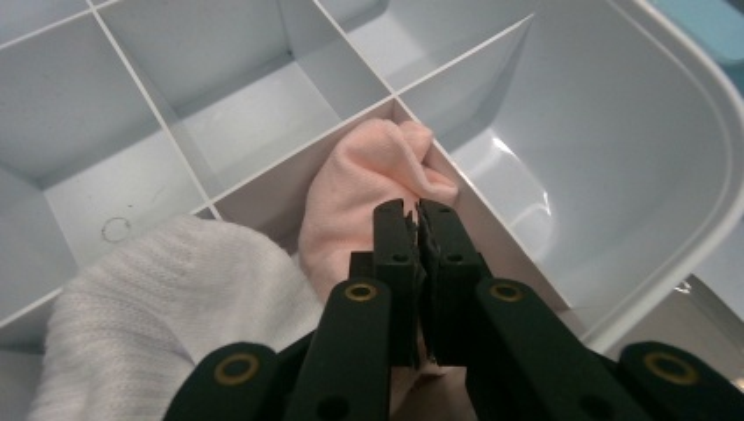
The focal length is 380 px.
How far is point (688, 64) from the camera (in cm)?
9.7
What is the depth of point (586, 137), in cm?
13.4
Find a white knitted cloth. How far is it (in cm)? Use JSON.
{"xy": [197, 288], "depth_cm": 8.4}
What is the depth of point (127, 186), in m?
0.157
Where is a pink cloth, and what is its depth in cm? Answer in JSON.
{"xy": [372, 172], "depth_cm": 10.9}
